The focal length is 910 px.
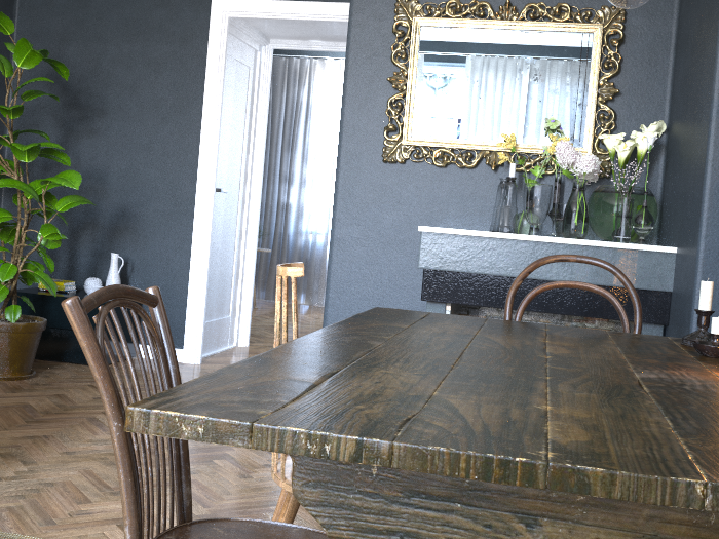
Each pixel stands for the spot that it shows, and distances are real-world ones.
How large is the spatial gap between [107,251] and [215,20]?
1615 millimetres

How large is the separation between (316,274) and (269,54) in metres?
4.09

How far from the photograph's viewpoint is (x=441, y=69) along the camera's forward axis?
4213 mm

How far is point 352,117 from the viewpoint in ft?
14.2

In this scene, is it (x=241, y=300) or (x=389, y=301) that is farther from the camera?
(x=241, y=300)

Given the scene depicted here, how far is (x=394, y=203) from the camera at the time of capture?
430 centimetres

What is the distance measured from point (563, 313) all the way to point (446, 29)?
148cm

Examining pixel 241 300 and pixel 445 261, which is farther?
pixel 241 300

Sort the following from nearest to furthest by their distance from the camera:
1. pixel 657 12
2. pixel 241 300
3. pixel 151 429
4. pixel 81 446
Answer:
pixel 151 429 → pixel 81 446 → pixel 657 12 → pixel 241 300

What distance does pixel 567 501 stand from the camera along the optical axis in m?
1.13

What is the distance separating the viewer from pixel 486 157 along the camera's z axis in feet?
13.7

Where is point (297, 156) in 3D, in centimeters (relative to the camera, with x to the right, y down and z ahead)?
(-71, -128, 1029)

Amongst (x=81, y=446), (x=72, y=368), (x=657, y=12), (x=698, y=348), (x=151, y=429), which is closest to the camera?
(x=151, y=429)

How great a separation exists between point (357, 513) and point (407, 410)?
0.15 meters

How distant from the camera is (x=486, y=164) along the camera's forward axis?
4205 millimetres

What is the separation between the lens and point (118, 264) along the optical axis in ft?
19.1

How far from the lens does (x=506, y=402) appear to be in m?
1.29

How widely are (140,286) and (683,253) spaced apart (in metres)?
3.58

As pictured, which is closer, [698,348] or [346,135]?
[698,348]

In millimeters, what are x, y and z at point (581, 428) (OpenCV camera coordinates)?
(280, 200, 1153)

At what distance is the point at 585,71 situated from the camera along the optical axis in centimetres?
408

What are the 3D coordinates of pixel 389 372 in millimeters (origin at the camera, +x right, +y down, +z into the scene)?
(49, 165, 1468)

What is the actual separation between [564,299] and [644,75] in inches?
46.8
